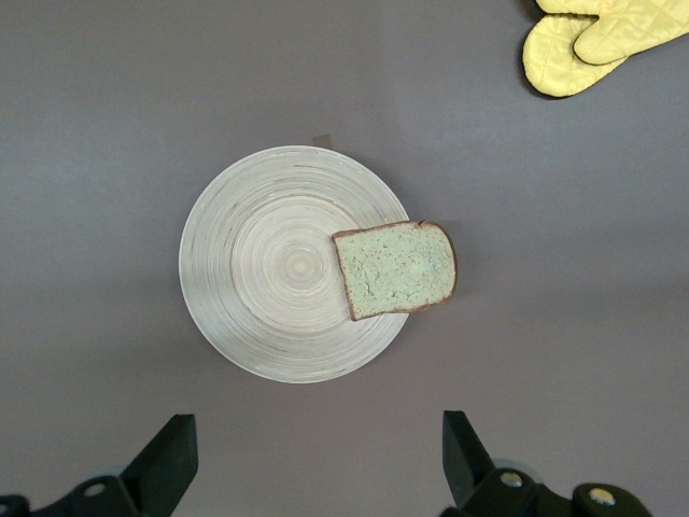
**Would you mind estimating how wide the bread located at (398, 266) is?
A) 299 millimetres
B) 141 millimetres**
B

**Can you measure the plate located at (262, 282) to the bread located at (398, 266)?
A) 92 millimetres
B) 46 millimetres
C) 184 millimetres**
C

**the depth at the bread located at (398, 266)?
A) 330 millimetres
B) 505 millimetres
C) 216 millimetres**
B

